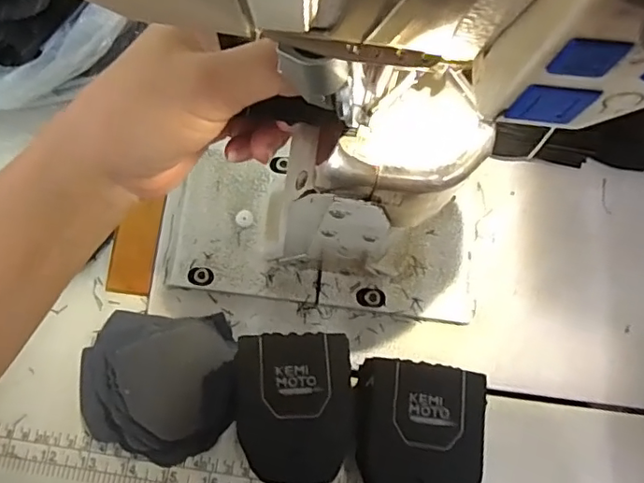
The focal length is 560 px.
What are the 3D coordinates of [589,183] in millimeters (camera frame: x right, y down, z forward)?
(178, -39, 403)

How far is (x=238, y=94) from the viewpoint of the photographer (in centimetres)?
19.5

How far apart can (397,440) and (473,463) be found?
1.52 inches

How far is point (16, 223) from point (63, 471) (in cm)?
18.7

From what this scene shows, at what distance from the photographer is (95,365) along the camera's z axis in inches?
13.32

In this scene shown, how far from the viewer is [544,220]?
0.395 m

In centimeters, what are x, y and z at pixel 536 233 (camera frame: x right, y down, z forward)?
(14.0, -0.5, 39.3)

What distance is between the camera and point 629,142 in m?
0.375

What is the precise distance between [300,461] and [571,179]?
266mm

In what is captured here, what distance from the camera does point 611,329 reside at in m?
0.379

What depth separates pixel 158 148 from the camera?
0.643 feet

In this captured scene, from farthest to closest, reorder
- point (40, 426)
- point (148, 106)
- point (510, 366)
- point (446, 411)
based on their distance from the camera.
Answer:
1. point (510, 366)
2. point (40, 426)
3. point (446, 411)
4. point (148, 106)

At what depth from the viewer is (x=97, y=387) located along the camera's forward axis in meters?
0.333

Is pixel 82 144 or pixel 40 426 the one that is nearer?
pixel 82 144

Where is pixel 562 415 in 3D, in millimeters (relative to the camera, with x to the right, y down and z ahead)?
(146, 108, 365)

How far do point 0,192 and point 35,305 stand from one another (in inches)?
2.50

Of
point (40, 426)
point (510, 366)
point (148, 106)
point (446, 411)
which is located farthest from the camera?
point (510, 366)

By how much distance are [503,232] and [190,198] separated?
21.3 cm

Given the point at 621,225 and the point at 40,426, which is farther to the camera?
the point at 621,225

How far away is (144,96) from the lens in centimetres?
18.7

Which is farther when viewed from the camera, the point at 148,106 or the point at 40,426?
the point at 40,426

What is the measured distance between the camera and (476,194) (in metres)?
0.394

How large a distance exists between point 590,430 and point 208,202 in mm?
280
